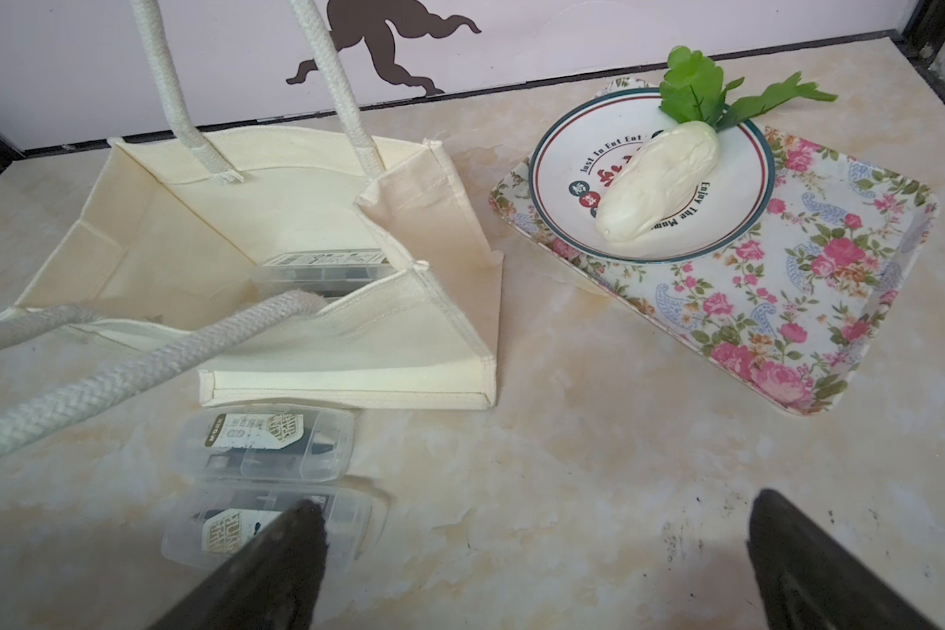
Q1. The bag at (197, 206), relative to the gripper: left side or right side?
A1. left

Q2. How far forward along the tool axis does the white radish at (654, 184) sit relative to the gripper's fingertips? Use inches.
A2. 10.1

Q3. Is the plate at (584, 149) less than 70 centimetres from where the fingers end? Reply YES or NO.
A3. YES.

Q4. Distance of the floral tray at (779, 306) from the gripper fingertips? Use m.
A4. 0.277

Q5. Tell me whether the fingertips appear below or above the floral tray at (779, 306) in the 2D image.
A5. Below.

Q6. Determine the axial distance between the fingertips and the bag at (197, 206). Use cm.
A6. 23.3

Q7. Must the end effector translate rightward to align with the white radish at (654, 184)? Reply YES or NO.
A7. YES.

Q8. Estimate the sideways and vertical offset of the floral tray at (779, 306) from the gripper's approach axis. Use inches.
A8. right by 6.7, down by 2.8

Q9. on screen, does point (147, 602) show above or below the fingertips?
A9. Below.

